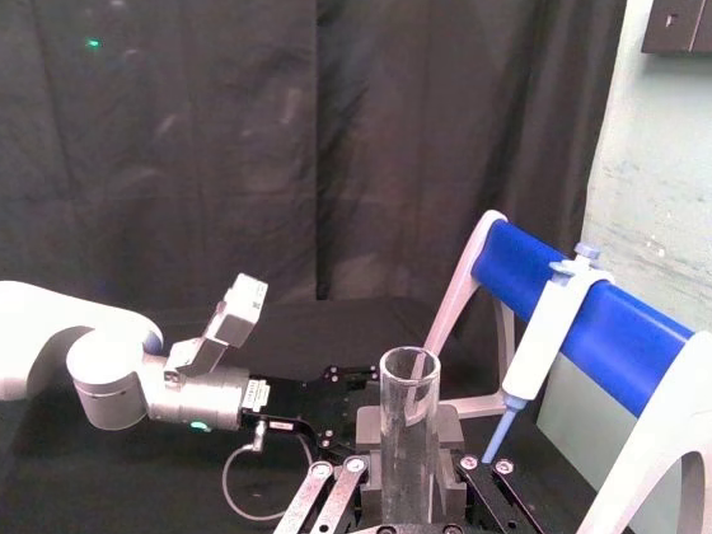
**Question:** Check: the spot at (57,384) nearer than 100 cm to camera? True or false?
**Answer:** True

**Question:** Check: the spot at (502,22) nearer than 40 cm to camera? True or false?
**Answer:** False

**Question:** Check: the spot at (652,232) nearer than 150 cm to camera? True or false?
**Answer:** True

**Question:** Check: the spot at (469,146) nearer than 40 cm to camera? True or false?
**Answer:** False

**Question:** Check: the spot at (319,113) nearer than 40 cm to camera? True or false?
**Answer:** False

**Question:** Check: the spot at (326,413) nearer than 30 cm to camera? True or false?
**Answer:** False

